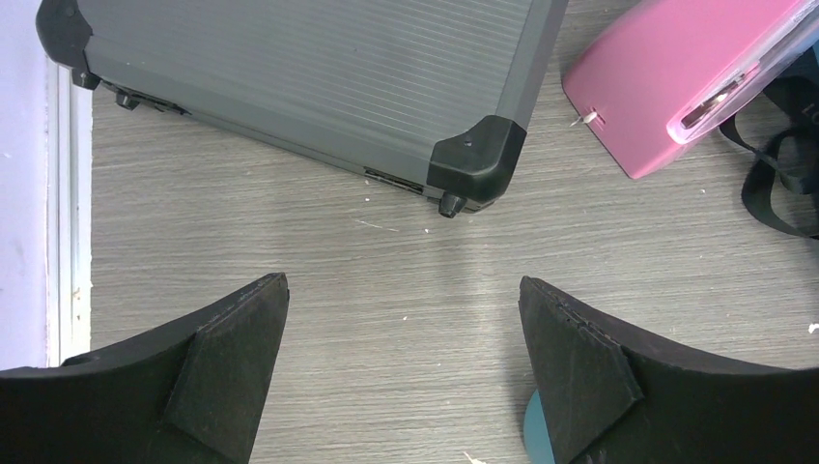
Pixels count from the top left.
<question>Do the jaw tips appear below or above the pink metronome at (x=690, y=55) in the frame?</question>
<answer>below</answer>
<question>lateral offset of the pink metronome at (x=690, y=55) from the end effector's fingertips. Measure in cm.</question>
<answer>right by 16.1</answer>
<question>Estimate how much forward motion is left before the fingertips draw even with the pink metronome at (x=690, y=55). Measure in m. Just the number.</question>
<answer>0.143</answer>
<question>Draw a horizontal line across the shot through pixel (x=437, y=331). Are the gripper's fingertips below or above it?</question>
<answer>above</answer>
